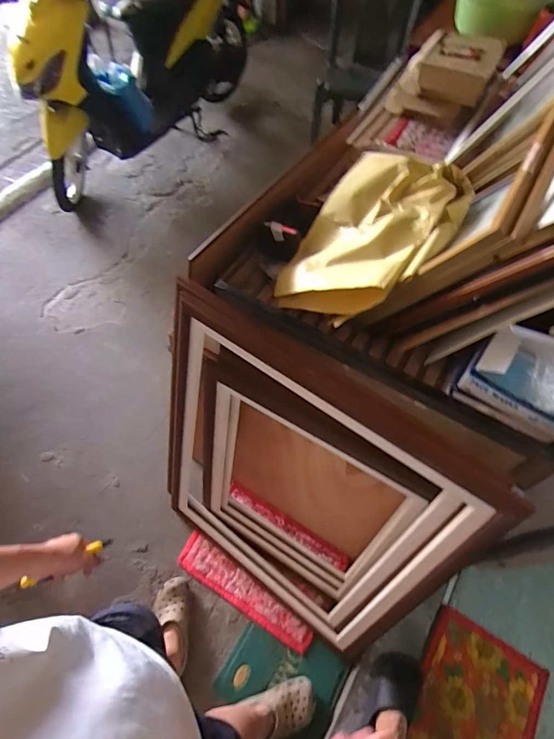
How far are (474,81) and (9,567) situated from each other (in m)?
1.535

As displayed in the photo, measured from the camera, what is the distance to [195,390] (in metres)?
1.032

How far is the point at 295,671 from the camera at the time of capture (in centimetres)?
117.2

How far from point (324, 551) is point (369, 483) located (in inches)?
18.23

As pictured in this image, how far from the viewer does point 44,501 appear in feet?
4.690

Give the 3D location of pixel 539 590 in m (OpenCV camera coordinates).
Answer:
(0.870, 0.732, 1.336)

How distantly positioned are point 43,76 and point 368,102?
4.225ft

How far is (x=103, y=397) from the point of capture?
1.650m

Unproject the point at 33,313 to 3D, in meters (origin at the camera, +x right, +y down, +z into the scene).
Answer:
(-1.106, -0.252, 1.831)

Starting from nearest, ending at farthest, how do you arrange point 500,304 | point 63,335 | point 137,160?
point 500,304 < point 63,335 < point 137,160

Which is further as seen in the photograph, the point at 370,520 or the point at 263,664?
the point at 263,664

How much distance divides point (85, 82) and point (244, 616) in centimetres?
253.3

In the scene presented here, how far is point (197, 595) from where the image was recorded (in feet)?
4.216

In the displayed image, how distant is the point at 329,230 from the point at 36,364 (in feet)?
4.761

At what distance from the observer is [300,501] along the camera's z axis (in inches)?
49.77

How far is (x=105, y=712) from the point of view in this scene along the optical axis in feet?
1.147

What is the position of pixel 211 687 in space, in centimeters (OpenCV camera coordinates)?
(-18.7, 90.3, 114.4)

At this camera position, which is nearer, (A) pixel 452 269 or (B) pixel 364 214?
(A) pixel 452 269

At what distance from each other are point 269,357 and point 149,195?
6.195ft

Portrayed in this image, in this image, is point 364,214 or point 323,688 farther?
point 323,688

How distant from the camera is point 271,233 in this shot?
3.043 feet

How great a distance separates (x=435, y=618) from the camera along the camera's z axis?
1.220 m

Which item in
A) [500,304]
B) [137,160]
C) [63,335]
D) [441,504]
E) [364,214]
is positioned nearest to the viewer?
[500,304]
